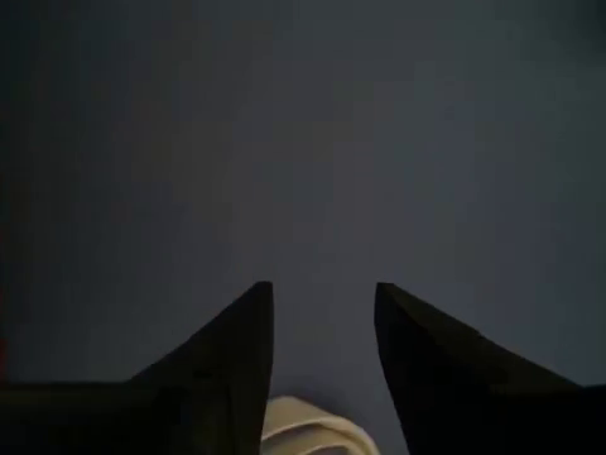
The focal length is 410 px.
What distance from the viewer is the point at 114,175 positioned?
9.85 inches

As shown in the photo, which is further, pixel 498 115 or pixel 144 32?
pixel 498 115

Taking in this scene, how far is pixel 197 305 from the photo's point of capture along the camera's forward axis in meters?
0.274

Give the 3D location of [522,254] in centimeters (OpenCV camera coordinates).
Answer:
(20.2, 2.5, 37.8)

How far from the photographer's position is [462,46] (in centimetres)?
34.0

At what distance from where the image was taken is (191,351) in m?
0.067

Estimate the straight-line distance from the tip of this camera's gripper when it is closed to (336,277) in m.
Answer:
0.203

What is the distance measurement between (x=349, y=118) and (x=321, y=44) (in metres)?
0.055

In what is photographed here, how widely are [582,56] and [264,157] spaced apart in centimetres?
33.2

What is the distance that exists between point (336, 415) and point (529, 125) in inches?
11.95

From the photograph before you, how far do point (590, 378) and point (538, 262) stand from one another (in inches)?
5.93

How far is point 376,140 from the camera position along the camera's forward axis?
1.035 feet

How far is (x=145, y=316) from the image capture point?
26.2cm

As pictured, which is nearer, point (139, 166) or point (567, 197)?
point (139, 166)

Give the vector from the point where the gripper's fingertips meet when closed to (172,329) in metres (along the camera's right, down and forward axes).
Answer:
(-0.095, 0.047, 0.159)

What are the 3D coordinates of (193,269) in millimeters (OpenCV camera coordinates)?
(-73, 28, 271)

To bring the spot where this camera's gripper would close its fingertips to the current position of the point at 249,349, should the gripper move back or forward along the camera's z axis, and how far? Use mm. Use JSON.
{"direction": "back", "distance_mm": 40}

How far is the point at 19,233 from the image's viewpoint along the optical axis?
23.3 cm

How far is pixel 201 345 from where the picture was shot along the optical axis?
2.75 inches

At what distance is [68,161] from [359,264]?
210mm

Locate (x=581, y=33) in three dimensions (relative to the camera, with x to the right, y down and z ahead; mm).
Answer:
(263, -183, 388)

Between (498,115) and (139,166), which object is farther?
(498,115)

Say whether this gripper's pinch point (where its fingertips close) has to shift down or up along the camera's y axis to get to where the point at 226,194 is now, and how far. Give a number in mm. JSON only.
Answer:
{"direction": "up", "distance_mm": 43}

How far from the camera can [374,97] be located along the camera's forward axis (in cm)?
31.3

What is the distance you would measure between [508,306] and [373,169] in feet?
0.618
